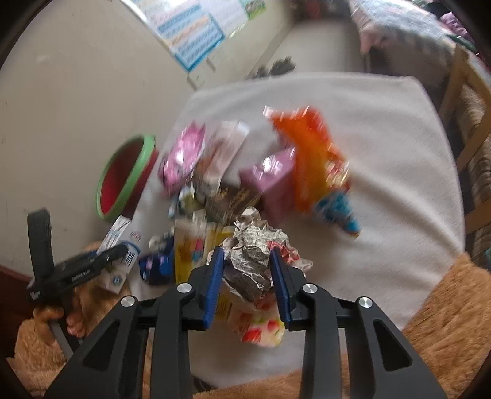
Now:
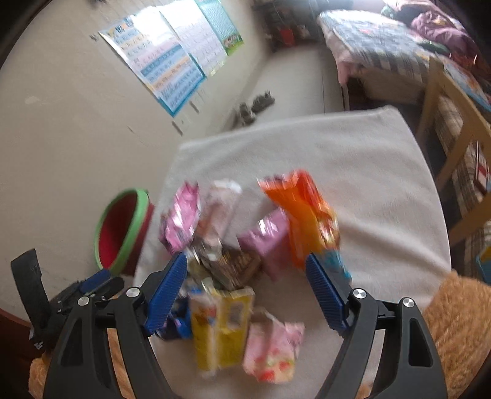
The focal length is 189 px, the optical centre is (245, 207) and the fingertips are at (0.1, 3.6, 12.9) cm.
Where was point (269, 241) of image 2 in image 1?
[272, 179]
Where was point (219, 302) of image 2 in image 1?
[206, 233]
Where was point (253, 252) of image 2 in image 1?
[253, 188]
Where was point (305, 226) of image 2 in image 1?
[312, 162]
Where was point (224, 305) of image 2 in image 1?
[211, 238]
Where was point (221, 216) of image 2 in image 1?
[224, 153]
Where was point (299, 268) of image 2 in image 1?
[301, 211]
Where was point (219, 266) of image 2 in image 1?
[215, 202]
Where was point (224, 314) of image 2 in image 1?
[211, 249]
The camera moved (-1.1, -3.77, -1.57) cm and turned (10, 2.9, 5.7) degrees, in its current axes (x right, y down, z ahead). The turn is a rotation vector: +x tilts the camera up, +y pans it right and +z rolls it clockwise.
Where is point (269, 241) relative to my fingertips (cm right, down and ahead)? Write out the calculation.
In image 1: (272, 179)
Lens distortion: small
With the camera's turn undone = (272, 179) rotated by (-10, -2.9, -5.7) degrees = (261, 210)
Parallax in y = 210 − 241 = -31 px
Pixels from centre = 210 − 207 = 3 px
Depth = (focal length × move down − pixels from centre × move ahead) ÷ parallax = (189 × (-3.77) − 3 × (-1.57)) ÷ (-31) = (-712.53 − (-4.71)) ÷ (-31) = -707.82 ÷ (-31) = 22.8 cm
Right of the camera = (x − centre x) × depth ÷ focal length = (269 − 245) × 22.8 ÷ 189 = 2.9 cm
Down from the camera = (y − centre y) × depth ÷ focal length = (241 − 207) × 22.8 ÷ 189 = 4.1 cm
From the fingertips = (right, down, depth) − fingertips = (2.9, 4.1, 22.8) − (0.1, 3.6, 12.9) = (2.8, 0.5, 9.9) cm
Between the fingers? no
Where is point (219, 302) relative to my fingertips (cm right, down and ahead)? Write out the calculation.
In image 1: (206, 233)
Lens distortion: too large to triangulate
Depth by eye ≈ 16.2 cm
Right of the camera ≈ -2.5 cm
Down from the camera ≈ 9.0 cm
From the fingertips = (right, down, depth) − fingertips = (-2.5, 9.0, 16.2) − (0.1, 3.6, 12.9) = (-2.6, 5.4, 3.3) cm
Between the fingers? no
